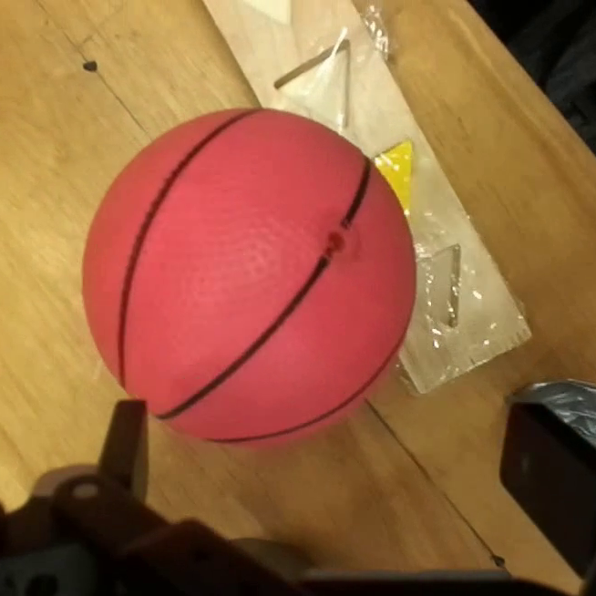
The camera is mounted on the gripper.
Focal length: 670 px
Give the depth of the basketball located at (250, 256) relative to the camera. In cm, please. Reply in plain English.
The z-distance from the camera to the basketball located at (250, 256) is 18.9 centimeters.
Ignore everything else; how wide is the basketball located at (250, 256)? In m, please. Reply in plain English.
The real-world width of the basketball located at (250, 256) is close to 0.107 meters.
